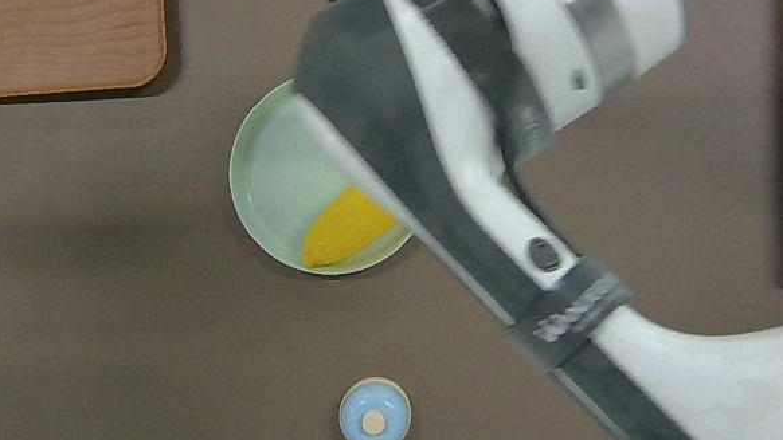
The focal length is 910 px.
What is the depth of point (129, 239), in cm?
84.4
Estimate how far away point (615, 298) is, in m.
0.34
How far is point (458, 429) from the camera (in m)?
0.83
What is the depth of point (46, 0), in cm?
85.1
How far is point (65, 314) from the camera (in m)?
0.84
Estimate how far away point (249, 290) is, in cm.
84.2
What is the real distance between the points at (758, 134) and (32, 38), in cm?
68.0
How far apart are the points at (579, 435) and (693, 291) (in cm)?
16.8
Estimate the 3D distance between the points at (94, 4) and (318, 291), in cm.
33.9
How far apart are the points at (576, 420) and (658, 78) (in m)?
0.33
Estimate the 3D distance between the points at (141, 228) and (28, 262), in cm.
10.6
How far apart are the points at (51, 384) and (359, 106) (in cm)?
60.7
